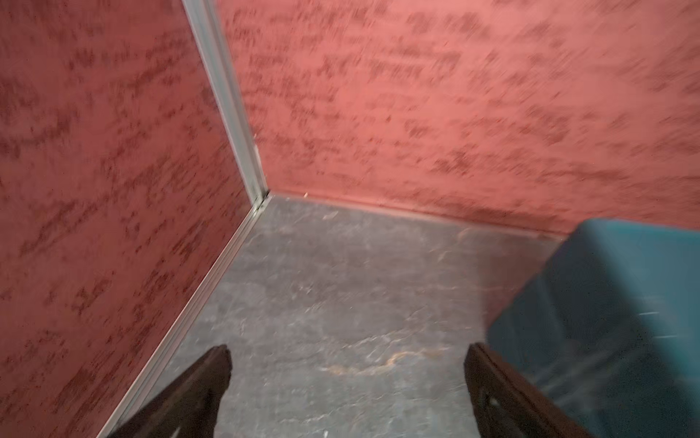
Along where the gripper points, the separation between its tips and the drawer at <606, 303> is 7.5 cm.
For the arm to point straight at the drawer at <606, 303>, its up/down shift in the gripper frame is 5.1 cm down.
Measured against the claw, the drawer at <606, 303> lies right.
